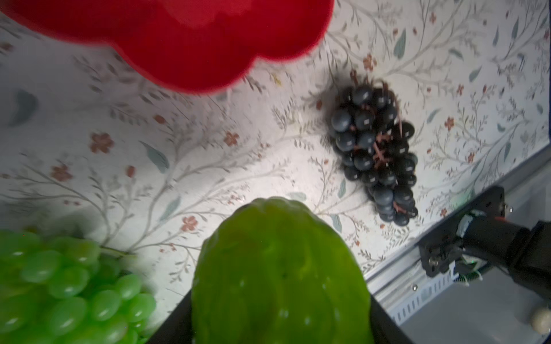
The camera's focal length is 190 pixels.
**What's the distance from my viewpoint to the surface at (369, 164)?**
That's 19.9 cm.

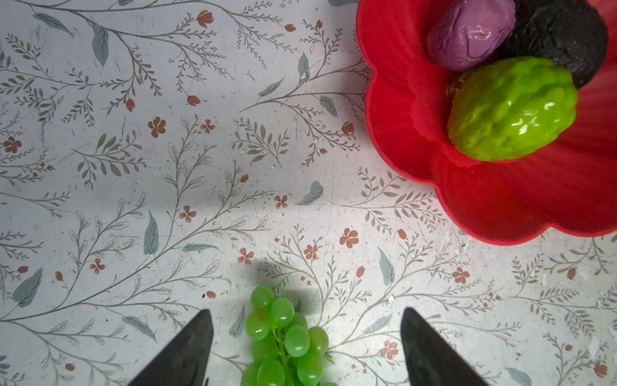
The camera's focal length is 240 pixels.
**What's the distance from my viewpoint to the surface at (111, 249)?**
That's 20.8 cm.

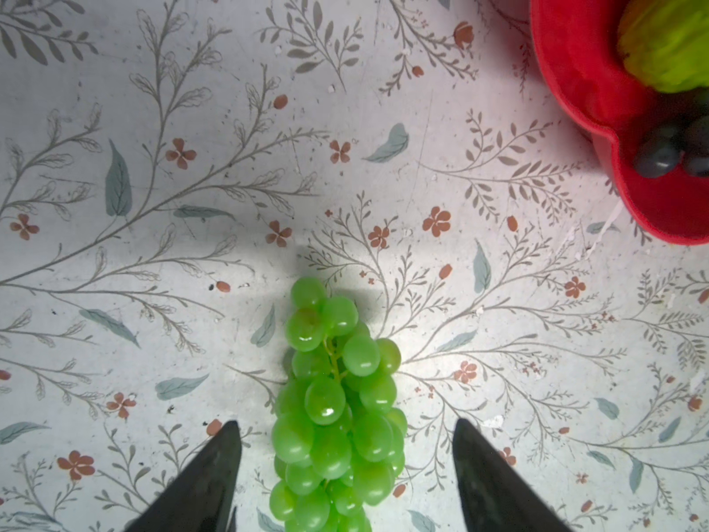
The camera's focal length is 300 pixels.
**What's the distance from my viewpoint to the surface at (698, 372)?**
That's 22.9 cm.

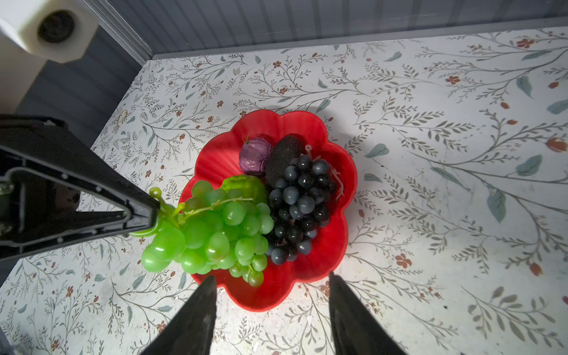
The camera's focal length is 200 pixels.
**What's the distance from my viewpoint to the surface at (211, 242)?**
That's 14.6 cm.

